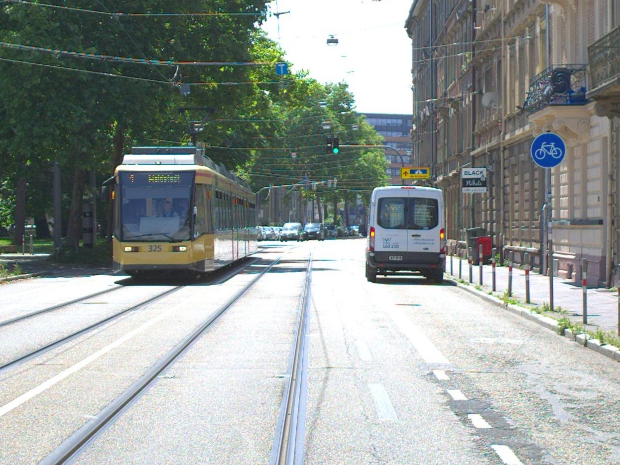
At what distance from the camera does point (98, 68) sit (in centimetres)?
5590

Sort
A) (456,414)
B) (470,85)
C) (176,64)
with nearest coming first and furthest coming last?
(456,414) → (176,64) → (470,85)

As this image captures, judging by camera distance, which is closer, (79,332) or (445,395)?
(445,395)

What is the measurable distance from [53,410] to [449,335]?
10.7 metres

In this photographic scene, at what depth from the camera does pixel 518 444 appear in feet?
40.7

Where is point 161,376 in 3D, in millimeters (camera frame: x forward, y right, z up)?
(17695, -1527, -1468)

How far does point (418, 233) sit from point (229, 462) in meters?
33.7

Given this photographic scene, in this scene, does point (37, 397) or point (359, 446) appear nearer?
point (359, 446)

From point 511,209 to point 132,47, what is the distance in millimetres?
14625

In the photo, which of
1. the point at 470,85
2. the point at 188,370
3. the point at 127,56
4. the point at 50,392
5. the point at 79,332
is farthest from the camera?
the point at 470,85

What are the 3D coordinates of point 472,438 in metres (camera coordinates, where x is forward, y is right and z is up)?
(12.71, 1.20, -1.51)

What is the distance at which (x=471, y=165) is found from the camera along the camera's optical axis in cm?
7861

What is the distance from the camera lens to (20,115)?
58822 mm

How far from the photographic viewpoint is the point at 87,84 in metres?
56.6

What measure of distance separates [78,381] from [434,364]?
4.45m

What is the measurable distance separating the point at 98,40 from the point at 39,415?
49589 mm

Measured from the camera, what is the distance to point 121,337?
22943 millimetres

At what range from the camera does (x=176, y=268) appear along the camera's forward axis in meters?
43.6

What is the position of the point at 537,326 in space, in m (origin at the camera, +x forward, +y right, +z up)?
(26.64, 3.53, -1.45)

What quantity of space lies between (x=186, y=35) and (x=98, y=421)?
166ft

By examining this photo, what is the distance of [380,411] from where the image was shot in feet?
46.7

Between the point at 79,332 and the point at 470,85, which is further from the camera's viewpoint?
the point at 470,85

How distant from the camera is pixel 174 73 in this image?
59.3 m
